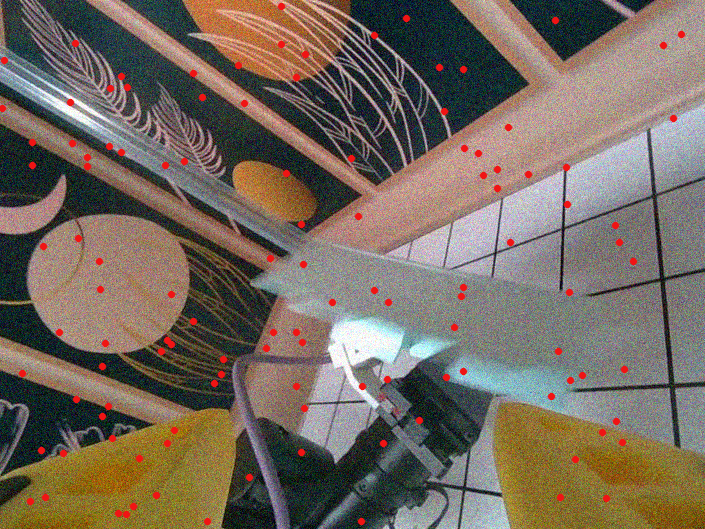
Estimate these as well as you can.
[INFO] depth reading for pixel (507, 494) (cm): 8.7
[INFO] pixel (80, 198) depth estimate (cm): 76.5
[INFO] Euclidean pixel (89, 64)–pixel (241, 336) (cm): 53.5
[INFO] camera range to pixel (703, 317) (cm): 35.1
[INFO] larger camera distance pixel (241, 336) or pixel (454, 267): pixel (241, 336)
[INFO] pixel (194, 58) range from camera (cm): 63.2
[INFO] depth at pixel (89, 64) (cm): 70.0
